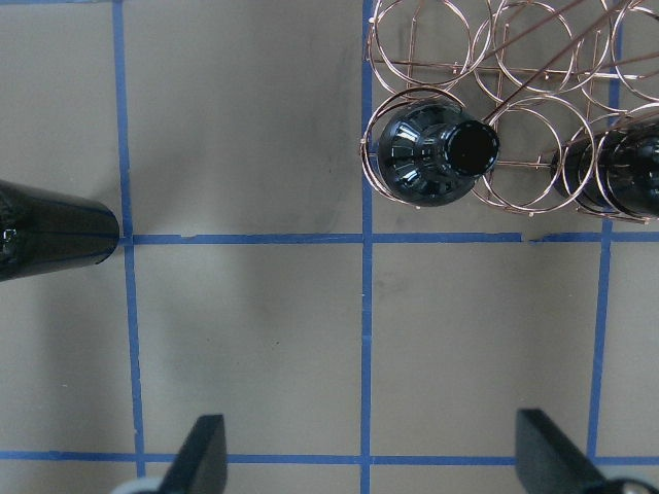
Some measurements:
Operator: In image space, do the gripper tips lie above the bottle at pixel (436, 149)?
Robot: No.
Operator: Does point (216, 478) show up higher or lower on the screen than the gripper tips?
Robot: Lower.
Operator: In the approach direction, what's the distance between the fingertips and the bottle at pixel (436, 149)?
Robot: Roughly 3.5 inches.
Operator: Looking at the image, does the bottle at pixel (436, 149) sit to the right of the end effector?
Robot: Yes
